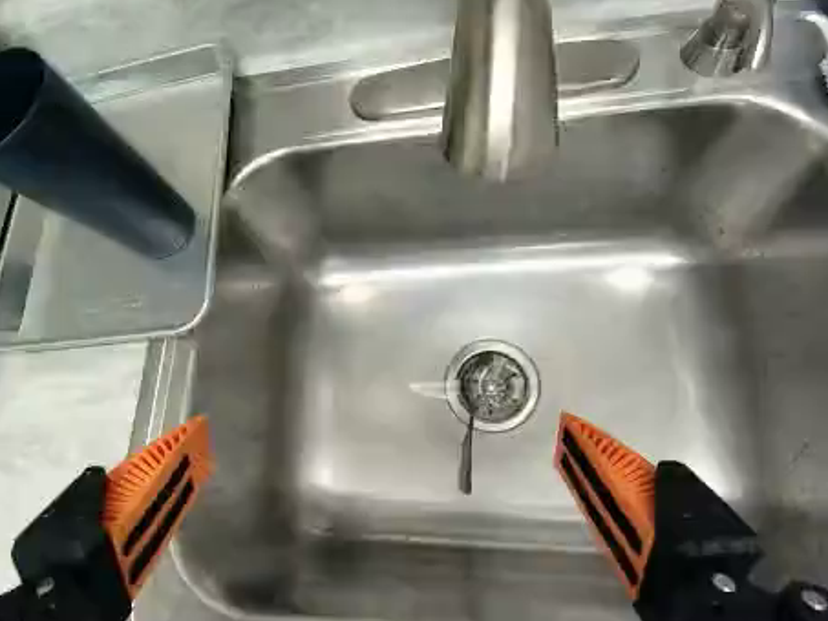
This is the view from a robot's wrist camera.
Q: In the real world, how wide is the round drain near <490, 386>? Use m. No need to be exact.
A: 0.11 metres
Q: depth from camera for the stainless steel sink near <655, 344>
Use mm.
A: 488 millimetres
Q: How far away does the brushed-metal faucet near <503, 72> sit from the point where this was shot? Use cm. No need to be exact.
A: 18 centimetres
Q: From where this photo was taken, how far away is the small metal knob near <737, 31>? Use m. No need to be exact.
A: 0.34 metres
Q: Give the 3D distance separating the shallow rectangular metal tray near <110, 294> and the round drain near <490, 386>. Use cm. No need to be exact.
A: 41 centimetres
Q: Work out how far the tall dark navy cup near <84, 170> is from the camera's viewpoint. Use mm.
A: 304 millimetres
